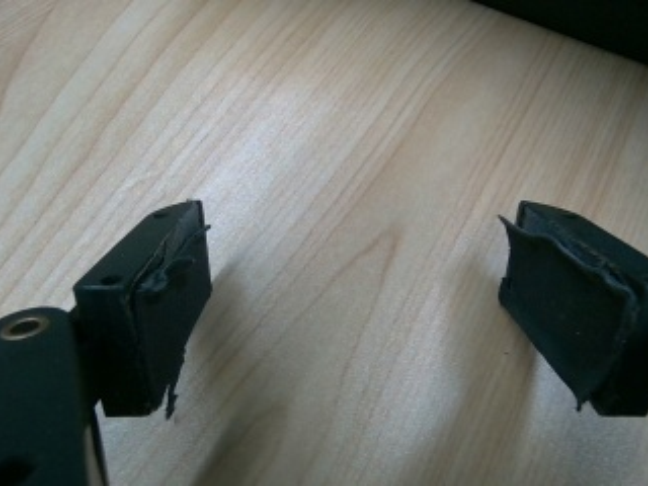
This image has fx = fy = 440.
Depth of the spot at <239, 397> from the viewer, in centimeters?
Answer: About 9.4 cm.
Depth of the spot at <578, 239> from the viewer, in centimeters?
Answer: About 7.2 cm.
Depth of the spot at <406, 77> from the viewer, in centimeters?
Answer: About 13.1 cm.
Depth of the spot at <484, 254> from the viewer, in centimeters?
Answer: About 10.7 cm.
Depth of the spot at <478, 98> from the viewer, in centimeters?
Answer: About 12.8 cm.
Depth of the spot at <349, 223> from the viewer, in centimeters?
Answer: About 11.1 cm.
